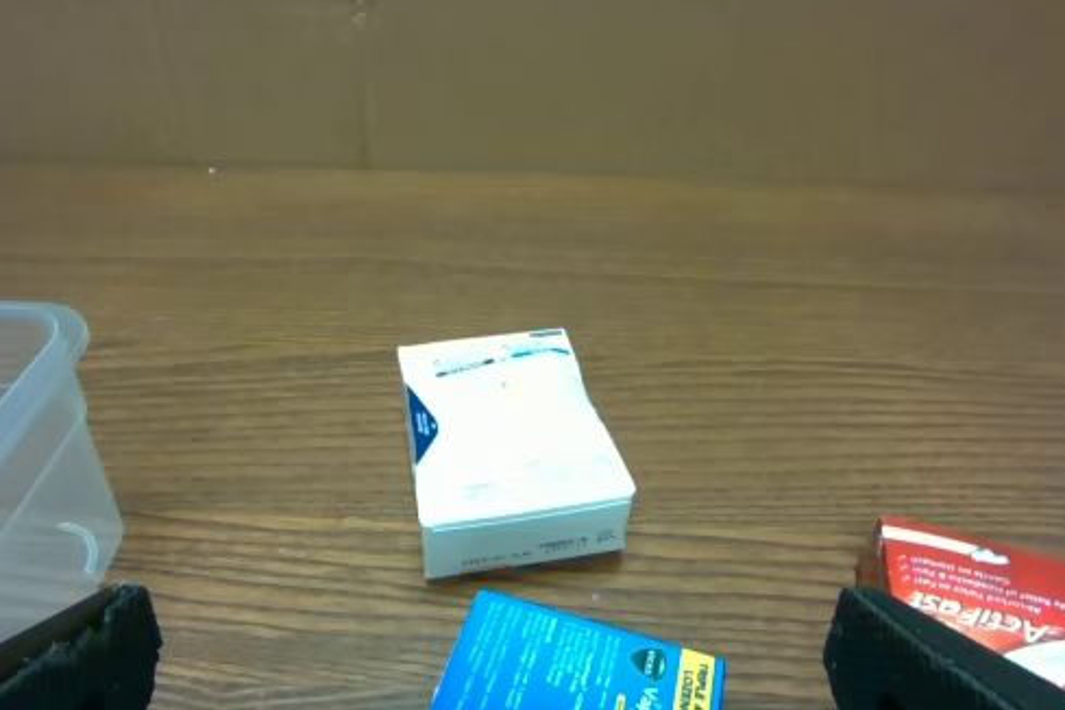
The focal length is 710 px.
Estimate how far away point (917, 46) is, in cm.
52.1
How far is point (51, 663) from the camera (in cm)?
7.5
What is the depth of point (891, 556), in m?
0.247
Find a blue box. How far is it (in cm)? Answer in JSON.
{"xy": [562, 687], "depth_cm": 20.9}
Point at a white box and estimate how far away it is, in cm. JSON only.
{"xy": [523, 482], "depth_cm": 26.1}
